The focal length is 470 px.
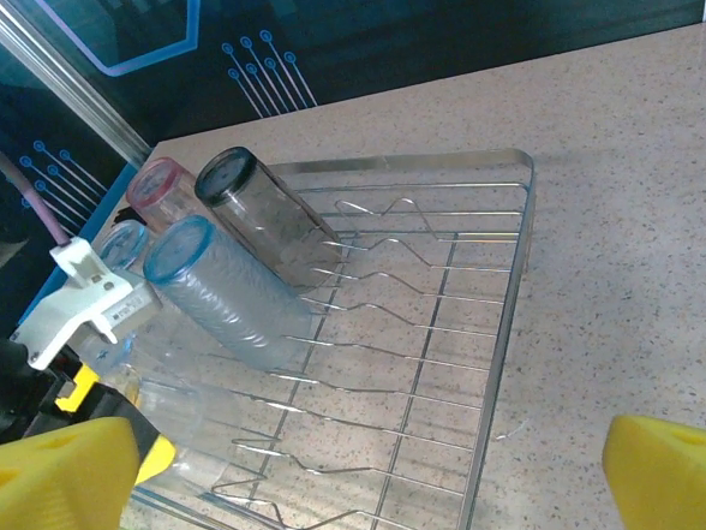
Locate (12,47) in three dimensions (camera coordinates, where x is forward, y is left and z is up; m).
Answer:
(0.768, 0.553, 0.353)

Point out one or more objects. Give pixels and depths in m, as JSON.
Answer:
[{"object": "racked cups", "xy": [217, 291], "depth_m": 0.364}]

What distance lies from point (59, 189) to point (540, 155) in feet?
2.605

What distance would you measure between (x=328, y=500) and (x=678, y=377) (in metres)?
0.273

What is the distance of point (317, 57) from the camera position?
2.191ft

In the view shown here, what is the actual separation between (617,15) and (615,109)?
0.126 meters

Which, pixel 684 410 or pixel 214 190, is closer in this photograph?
pixel 684 410

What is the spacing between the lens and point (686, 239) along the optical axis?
0.368 m

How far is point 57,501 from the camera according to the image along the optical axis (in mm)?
73

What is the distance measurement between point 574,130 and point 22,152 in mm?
836

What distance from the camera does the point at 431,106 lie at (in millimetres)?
612

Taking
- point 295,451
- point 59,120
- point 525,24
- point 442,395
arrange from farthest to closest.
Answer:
1. point 59,120
2. point 525,24
3. point 295,451
4. point 442,395

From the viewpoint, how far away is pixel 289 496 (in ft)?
1.267

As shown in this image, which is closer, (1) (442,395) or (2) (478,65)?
(1) (442,395)

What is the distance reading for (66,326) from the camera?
269mm

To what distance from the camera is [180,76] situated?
77.2cm

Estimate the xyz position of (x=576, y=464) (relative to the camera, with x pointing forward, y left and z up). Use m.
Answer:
(0.312, -0.151, -0.135)

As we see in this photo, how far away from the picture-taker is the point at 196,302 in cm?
36.4
